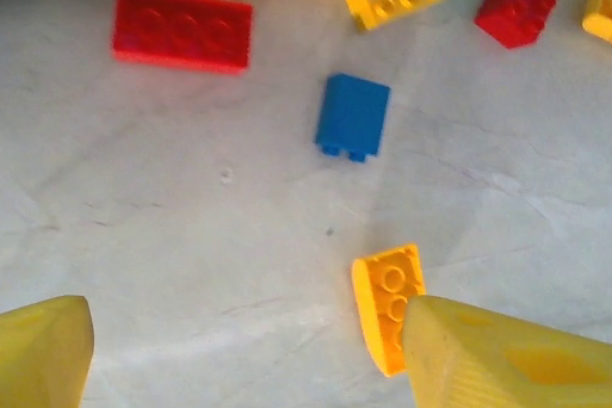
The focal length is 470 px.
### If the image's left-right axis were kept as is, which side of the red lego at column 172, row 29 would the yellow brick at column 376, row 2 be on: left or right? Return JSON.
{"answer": "right"}

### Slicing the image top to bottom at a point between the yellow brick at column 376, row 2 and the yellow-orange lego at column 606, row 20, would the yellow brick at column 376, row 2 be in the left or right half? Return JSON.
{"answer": "left"}

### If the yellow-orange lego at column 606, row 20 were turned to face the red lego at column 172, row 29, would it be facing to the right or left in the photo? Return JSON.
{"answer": "left"}

